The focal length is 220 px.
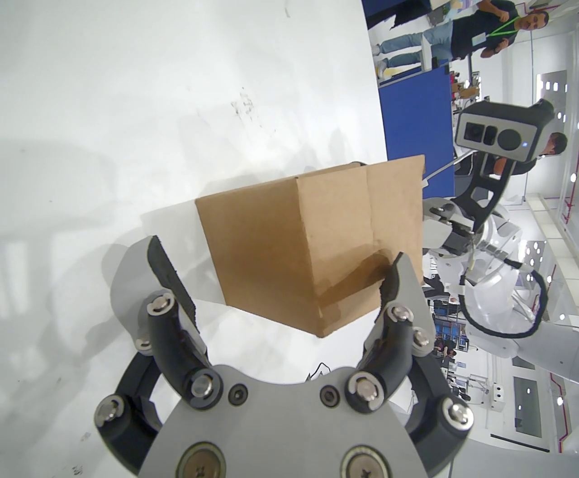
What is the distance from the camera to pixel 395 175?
0.12 metres

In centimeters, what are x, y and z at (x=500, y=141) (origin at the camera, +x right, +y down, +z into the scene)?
(18.5, -8.7, 16.9)

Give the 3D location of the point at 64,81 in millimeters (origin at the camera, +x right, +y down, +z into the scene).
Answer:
(-98, -73, 87)

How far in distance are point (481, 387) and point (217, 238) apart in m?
6.63

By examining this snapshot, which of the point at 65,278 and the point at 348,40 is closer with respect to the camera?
the point at 65,278

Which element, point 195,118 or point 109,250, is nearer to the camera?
point 109,250

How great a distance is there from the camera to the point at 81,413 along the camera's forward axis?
0.09 metres

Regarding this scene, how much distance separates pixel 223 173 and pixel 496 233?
0.31 m

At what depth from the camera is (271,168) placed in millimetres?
196

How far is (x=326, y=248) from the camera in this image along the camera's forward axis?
0.319 ft

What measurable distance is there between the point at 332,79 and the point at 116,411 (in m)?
0.37

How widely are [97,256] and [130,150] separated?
0.06 metres

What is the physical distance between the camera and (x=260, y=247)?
10.9 cm

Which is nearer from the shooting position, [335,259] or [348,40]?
[335,259]

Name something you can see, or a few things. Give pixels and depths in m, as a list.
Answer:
- carton (312, 253): 0.094 m

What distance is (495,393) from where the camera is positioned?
415.5 cm

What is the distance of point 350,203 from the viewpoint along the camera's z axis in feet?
0.34

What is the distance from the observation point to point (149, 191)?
0.12m
